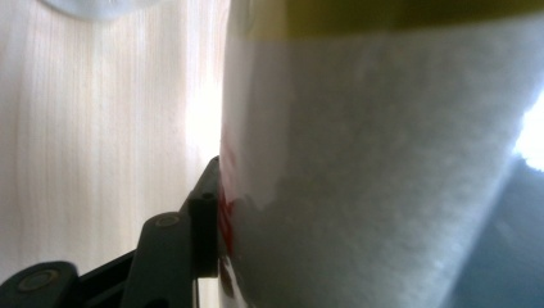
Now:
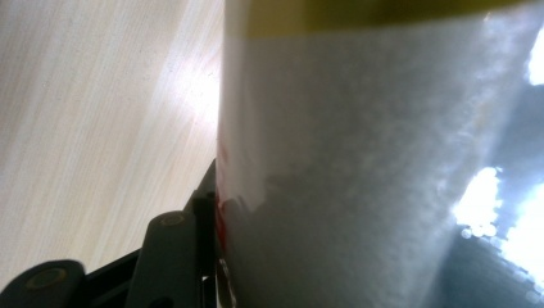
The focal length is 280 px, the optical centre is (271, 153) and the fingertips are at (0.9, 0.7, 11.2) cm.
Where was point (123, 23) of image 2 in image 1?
[141, 91]
